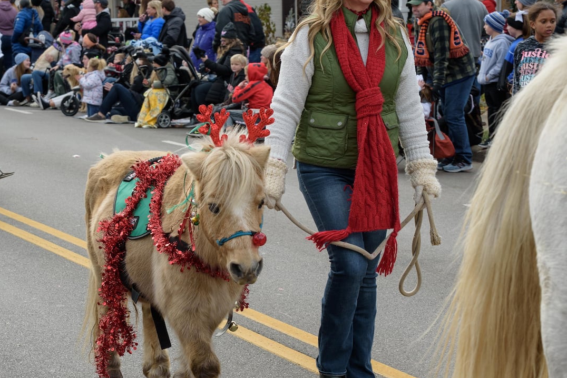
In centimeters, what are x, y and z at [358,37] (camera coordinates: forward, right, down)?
(417, 35, -72)

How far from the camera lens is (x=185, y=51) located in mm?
15673

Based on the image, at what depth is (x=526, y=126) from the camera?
2.68m

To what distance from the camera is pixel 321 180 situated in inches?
166

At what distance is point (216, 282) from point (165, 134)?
10.9 metres

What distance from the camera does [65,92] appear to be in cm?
1863

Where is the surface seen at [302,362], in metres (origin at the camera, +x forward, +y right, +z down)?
(5.10, 0.11, 1.01)

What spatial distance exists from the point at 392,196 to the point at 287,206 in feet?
16.9

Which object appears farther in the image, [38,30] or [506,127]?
[38,30]

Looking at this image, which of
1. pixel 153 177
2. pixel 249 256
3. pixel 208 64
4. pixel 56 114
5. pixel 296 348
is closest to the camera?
pixel 249 256

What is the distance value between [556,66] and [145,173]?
7.80 feet

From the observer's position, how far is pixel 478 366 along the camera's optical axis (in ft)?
9.26

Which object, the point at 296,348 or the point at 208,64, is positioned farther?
the point at 208,64

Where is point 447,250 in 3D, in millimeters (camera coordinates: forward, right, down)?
(7554, 1411, 532)

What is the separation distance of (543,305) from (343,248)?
1.78m

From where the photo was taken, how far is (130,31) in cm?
2394

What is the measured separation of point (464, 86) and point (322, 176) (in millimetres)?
7145

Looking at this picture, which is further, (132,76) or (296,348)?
(132,76)

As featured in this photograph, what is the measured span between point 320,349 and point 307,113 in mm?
1203

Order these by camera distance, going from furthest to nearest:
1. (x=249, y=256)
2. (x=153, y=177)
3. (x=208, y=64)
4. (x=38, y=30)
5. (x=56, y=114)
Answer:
(x=38, y=30) > (x=56, y=114) > (x=208, y=64) > (x=153, y=177) > (x=249, y=256)

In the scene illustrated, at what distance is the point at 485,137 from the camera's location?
1225cm

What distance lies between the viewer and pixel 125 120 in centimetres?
1634

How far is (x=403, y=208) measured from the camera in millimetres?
9081
